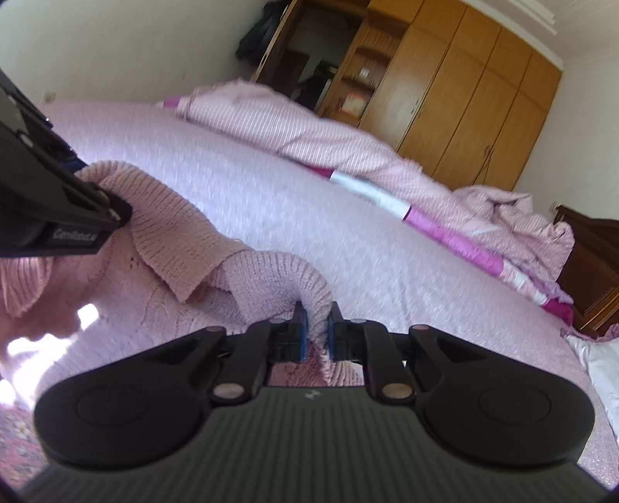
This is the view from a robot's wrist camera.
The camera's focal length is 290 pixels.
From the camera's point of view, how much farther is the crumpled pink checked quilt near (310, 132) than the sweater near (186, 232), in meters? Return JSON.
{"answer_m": 0.78}

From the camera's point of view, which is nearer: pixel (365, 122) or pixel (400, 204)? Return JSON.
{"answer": "pixel (400, 204)"}

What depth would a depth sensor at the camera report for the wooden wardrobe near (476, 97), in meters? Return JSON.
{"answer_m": 2.13}

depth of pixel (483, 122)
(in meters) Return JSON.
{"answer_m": 2.20}

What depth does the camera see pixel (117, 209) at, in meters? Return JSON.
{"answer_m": 0.15}

